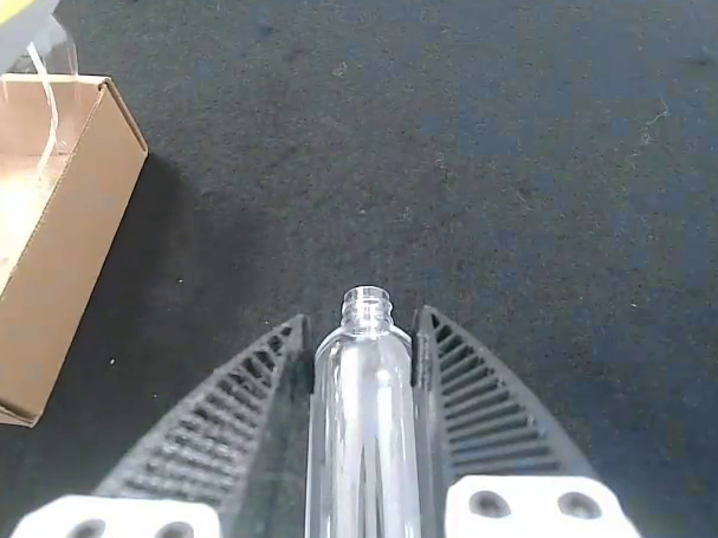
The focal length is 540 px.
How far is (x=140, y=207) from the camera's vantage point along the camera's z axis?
0.285 metres

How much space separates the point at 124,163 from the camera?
28.0 centimetres

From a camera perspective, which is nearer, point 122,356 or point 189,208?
point 122,356

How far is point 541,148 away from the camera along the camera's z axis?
27.5cm

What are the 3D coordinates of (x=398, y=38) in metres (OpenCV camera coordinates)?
(0.024, -0.144, 0.334)

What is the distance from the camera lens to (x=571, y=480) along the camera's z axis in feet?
0.268

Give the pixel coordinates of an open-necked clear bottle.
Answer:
(363,434)

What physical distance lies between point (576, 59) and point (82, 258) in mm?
283

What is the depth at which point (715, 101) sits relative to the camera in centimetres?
27.7

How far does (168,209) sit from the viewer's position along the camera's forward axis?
28.2 cm

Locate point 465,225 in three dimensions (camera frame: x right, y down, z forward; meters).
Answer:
(0.051, -0.021, 0.256)

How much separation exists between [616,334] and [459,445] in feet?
0.501

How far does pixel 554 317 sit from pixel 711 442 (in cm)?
6.9

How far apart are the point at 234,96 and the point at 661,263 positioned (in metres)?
0.246

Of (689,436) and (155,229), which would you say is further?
(155,229)

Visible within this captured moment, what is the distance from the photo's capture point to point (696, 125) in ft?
0.885

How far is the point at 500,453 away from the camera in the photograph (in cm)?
9.2

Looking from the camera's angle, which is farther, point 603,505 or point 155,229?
point 155,229
